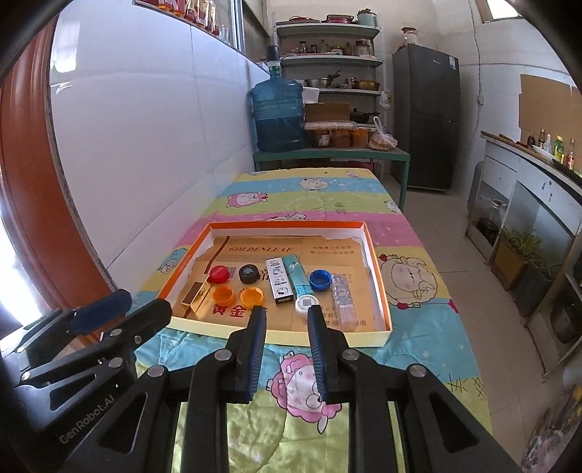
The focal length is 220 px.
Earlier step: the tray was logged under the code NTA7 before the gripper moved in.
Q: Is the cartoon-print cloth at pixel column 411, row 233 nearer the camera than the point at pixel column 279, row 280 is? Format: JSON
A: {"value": false}
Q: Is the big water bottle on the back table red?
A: No, it's blue.
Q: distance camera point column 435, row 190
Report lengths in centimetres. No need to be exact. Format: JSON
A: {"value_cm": 189}
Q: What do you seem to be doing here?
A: I seem to be reaching toward a tray of small objects, perhaps to pick up or sort them.
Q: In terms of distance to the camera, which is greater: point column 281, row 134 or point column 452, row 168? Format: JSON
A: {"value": "point column 452, row 168"}
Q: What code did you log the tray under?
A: I logged the tray under the code NTA7.
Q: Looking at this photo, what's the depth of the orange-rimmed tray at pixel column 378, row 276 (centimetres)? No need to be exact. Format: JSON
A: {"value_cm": 28}
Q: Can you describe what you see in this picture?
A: Black gripper fingers reach toward an orange-rimmed tray of small objects on a table with a colorful cartoon-animal cloth, with shelves, a large water bottle and a dark fridge-like cabinet in the room behind.
